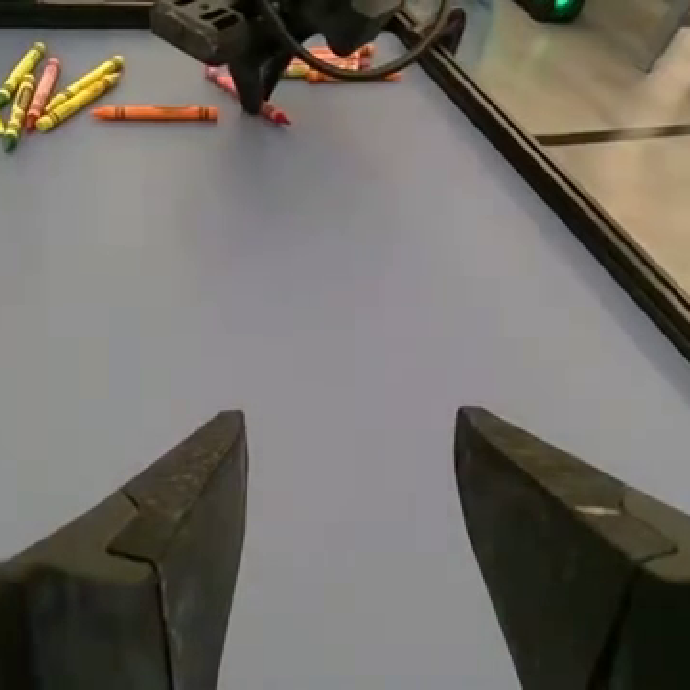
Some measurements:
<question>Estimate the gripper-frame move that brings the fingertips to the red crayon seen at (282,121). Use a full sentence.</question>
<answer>To land the fingertips on the red crayon seen at (282,121), translate the gripper 1.8 centimetres left, 4.6 centimetres up and 41.5 centimetres forward.</answer>
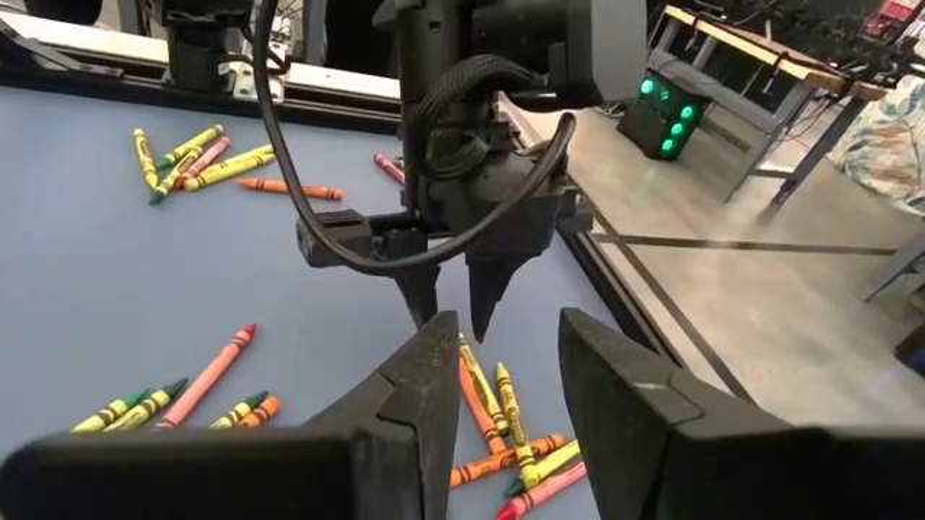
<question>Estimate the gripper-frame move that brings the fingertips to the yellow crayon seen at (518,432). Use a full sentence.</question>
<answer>To land the fingertips on the yellow crayon seen at (518,432), translate the gripper 2.3 centimetres right, 14.1 centimetres down and 13.2 centimetres forward.</answer>
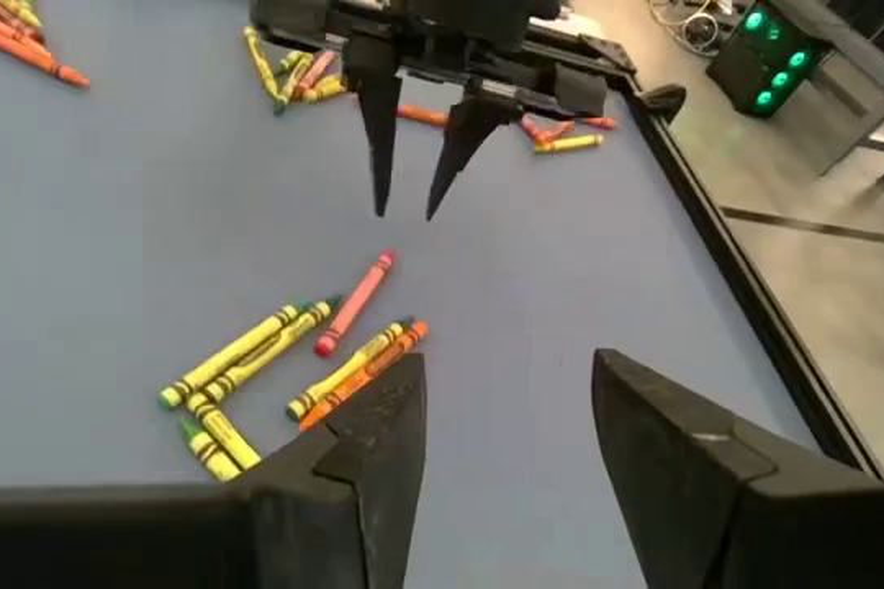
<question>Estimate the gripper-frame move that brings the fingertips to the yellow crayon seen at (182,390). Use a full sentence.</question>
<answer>To land the fingertips on the yellow crayon seen at (182,390), translate the gripper 13.5 centimetres left, 7.1 centimetres down and 11.5 centimetres forward.</answer>
